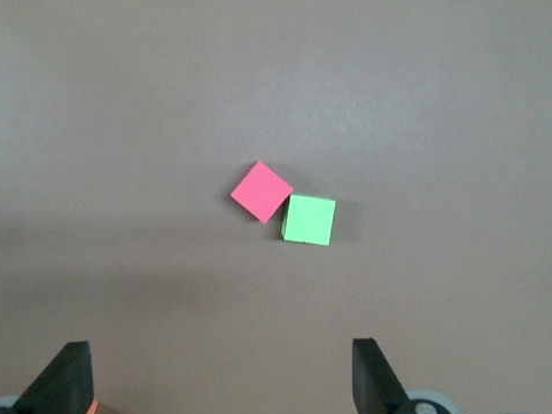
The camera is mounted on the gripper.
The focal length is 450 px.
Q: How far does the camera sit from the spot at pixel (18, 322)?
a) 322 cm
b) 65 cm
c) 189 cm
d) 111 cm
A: b
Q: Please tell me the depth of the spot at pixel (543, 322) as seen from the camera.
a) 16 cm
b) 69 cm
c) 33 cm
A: b
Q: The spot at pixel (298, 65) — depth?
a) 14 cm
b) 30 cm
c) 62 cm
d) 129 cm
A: c
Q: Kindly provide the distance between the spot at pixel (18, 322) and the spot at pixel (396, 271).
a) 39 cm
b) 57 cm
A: b
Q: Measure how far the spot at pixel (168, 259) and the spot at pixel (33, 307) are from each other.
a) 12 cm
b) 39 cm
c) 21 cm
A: c
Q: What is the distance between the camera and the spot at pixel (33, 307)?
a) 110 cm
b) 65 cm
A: b
